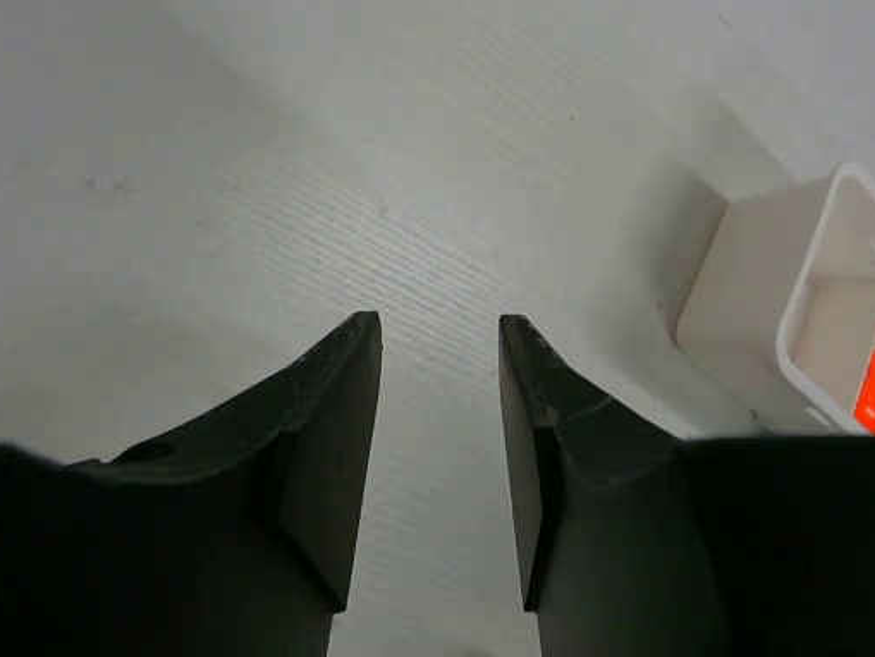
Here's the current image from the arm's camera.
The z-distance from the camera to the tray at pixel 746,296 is 0.269 m.
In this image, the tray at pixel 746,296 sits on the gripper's right.
